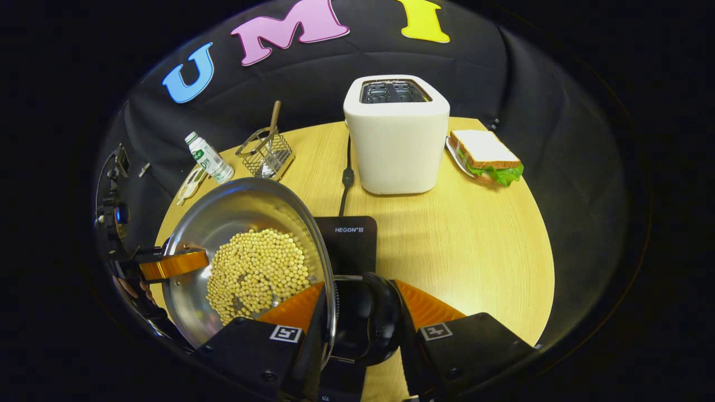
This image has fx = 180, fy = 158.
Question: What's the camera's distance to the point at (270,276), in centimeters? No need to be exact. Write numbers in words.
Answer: Seventeen centimetres.

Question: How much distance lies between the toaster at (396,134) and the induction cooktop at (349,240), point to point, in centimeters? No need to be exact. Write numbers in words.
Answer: Fourteen centimetres.

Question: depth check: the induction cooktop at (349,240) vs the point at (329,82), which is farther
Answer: The point at (329,82).

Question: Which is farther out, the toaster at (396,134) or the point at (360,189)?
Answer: The point at (360,189).

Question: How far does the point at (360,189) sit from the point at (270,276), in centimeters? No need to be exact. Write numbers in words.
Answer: Twenty-one centimetres.

